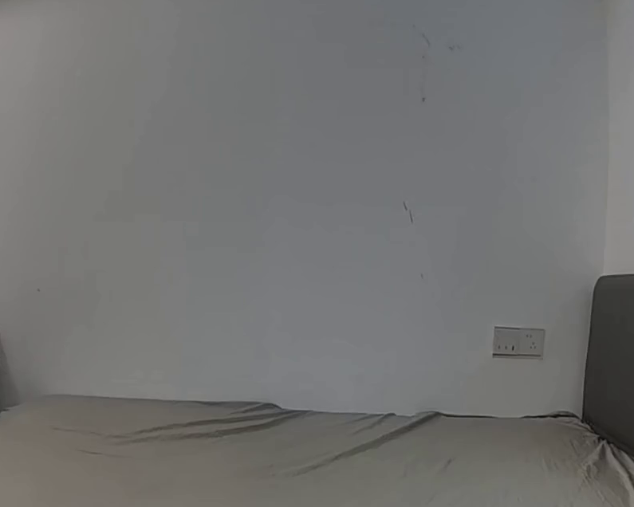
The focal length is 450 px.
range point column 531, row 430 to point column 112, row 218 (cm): 158.2
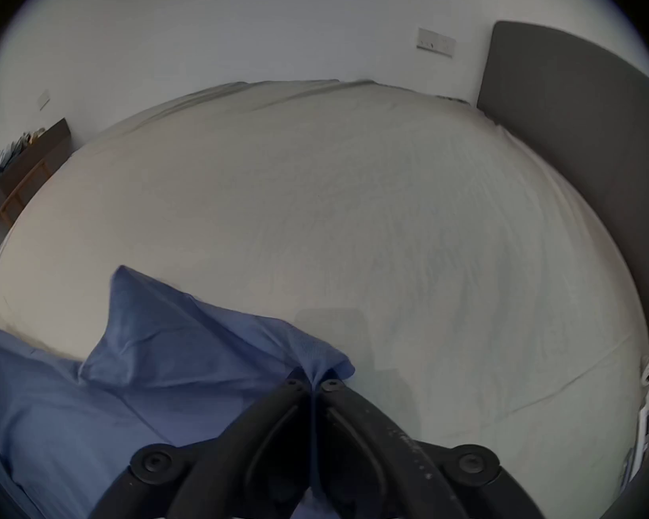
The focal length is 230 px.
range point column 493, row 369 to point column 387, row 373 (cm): 8.2
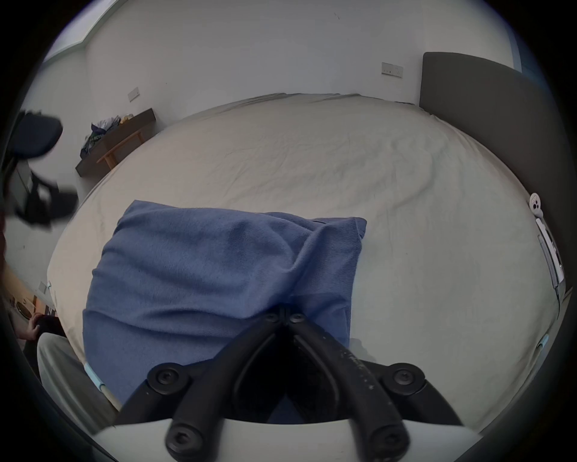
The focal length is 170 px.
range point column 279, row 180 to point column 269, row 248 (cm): 13.7
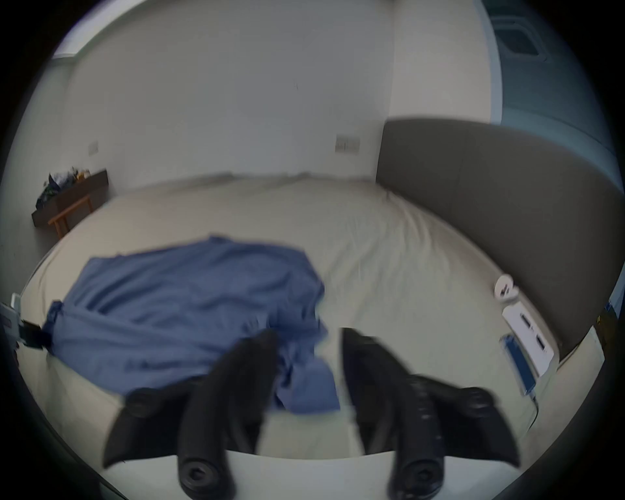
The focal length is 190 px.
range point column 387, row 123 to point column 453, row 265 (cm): 109.2
